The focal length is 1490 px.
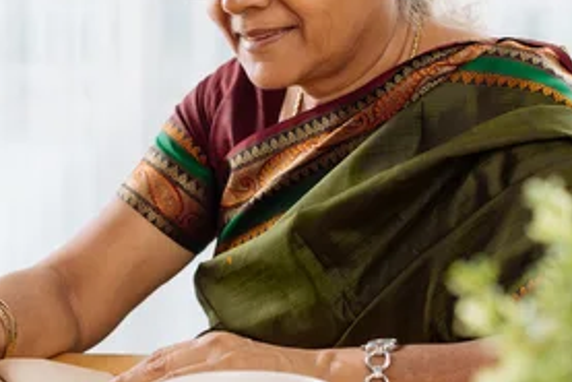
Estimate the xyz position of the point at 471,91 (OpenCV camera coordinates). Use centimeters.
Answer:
(23, -12, 184)

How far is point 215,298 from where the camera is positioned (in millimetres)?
1903

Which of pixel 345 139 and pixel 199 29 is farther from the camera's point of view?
pixel 199 29

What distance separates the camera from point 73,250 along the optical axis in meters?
2.00

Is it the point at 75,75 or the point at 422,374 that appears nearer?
the point at 422,374

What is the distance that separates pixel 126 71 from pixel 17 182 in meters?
0.41

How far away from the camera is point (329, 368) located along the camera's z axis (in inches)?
60.5

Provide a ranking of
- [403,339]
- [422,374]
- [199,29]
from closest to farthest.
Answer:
[422,374] → [403,339] → [199,29]

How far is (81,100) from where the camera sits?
3.69 m

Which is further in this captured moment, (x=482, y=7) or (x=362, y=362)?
(x=482, y=7)

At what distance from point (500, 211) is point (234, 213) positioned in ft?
1.39

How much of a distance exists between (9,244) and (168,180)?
1.78 metres

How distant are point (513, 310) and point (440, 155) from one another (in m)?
1.06

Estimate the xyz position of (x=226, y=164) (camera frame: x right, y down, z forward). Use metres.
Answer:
(-0.08, -0.04, 2.09)

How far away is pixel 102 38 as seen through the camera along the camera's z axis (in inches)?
144

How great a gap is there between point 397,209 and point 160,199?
419mm

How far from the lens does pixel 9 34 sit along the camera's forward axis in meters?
3.71

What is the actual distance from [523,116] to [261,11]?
356 millimetres

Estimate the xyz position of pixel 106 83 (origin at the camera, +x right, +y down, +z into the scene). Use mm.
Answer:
(-443, -265, 3668)

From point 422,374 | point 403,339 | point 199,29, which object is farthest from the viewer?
point 199,29

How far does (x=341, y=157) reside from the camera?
190cm

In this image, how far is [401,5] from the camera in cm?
199

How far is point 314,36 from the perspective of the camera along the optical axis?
6.15 feet
